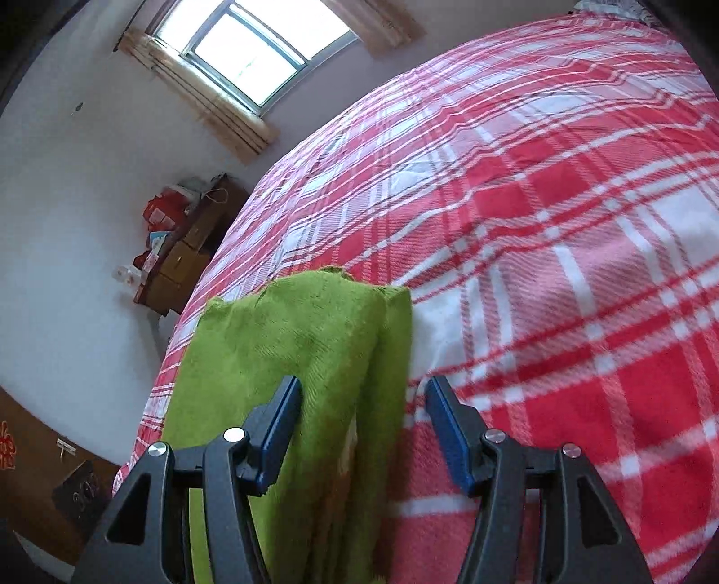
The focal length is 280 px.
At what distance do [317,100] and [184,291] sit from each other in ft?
5.026

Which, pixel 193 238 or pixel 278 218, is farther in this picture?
pixel 193 238

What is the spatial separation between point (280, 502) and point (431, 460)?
0.064 m

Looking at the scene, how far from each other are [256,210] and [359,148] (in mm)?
383

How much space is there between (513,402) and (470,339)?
36mm

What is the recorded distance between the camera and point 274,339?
0.480 ft

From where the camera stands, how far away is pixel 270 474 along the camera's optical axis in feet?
0.237

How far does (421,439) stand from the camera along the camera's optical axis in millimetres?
108

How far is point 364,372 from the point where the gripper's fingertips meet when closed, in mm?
16

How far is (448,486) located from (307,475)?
0.181ft

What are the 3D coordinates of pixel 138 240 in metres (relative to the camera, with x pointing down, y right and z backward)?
(-0.566, -1.837, -1.660)

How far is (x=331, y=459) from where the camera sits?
3.84 inches

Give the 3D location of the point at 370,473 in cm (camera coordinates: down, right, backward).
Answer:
(7.0, 0.4, -10.4)

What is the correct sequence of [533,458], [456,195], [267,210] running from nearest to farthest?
[533,458]
[456,195]
[267,210]

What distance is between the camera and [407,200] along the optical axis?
20.6cm

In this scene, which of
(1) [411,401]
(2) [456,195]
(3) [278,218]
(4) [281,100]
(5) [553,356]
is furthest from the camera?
(4) [281,100]

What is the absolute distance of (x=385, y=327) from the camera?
5.28 inches

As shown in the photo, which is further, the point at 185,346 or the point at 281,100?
the point at 281,100

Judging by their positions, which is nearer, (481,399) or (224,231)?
(481,399)

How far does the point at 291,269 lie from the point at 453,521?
0.250 m

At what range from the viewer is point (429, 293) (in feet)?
0.474

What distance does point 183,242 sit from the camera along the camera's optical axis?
152.6 centimetres

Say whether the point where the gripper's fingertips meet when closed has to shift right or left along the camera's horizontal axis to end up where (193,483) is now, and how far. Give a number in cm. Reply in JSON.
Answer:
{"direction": "left", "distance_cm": 5.4}

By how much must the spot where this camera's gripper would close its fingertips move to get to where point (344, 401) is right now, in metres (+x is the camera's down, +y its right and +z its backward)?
(0.001, -0.008, 0.023)

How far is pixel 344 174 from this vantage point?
0.342 meters

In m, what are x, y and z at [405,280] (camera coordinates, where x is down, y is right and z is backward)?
(-0.016, 0.025, -0.161)

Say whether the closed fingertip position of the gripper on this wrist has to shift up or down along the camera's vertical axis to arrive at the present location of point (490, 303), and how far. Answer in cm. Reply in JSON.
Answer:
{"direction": "up", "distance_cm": 3.9}
